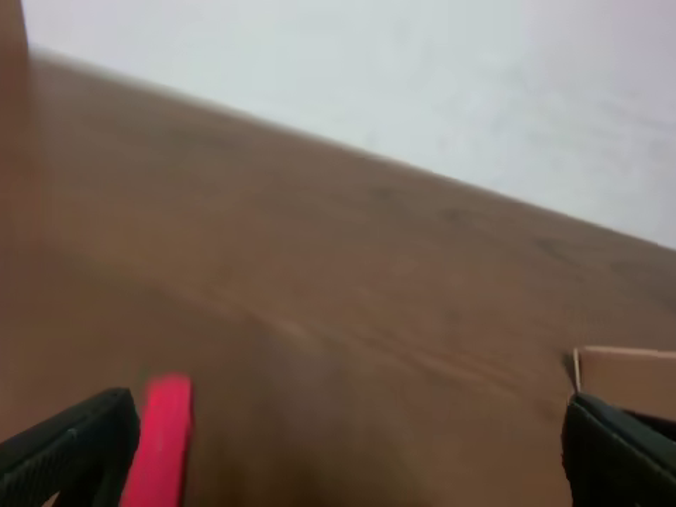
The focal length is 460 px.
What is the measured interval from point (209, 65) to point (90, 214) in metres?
0.30

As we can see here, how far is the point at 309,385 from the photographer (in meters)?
0.29

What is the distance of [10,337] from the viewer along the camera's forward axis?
0.27 metres

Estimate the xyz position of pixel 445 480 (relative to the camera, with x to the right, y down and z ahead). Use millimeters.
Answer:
(62, 132, 262)

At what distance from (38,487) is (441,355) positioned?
0.996 ft

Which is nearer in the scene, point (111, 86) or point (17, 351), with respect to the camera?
point (17, 351)

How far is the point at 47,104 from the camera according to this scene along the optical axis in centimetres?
52.1

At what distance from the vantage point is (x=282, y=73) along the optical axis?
1.901 feet

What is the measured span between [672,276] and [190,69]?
0.65 metres

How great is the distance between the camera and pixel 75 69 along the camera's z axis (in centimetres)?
61.9

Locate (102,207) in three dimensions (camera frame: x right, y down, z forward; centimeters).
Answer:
(-20.1, -3.9, 39.3)

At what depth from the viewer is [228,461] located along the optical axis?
24.4 cm

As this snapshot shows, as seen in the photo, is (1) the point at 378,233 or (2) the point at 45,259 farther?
(1) the point at 378,233

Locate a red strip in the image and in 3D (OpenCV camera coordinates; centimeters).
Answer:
(164, 437), at (-8.9, 9.4, 23.5)

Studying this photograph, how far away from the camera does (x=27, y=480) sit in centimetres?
6.6

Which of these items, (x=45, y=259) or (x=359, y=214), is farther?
(x=359, y=214)

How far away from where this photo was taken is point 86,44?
61.9 cm

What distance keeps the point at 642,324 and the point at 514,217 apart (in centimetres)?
18.4
